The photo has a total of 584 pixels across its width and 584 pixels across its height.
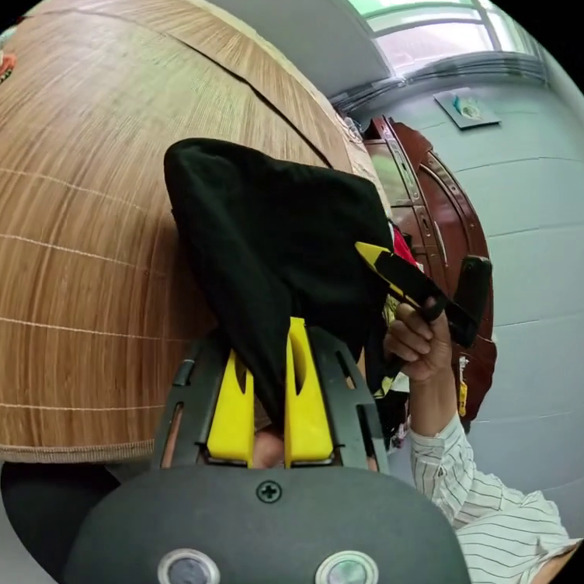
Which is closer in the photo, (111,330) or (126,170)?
(111,330)

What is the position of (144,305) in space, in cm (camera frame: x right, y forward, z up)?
(-15.6, 20.0, -1.0)

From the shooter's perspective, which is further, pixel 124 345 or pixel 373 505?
pixel 124 345

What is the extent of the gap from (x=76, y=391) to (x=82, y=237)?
0.497 ft

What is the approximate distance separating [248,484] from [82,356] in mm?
204

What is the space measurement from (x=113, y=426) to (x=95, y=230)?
202 millimetres

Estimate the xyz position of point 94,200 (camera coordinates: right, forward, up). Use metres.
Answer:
(-0.208, 0.167, 0.109)

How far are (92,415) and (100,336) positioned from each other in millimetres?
78

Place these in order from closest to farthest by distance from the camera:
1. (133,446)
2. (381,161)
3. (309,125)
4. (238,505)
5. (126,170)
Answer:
(238,505) → (133,446) → (126,170) → (309,125) → (381,161)

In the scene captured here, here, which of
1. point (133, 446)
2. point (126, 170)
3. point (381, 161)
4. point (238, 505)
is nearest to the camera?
point (238, 505)

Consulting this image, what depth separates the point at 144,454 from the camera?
155 millimetres

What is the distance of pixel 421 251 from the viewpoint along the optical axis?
129.1cm

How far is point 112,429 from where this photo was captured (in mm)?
137

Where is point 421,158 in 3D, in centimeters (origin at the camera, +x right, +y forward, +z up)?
(111.4, 153.5, 115.6)

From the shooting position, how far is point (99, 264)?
16.7cm

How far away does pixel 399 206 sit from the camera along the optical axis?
140.7cm

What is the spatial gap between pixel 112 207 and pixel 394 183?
5.774ft

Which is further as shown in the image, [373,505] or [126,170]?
[126,170]

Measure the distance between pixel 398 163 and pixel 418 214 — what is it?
508 mm

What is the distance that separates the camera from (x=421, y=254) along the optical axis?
128.6 centimetres

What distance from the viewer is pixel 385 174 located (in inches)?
59.43

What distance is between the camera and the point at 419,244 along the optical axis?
4.283ft

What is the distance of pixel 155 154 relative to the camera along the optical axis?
0.239 meters
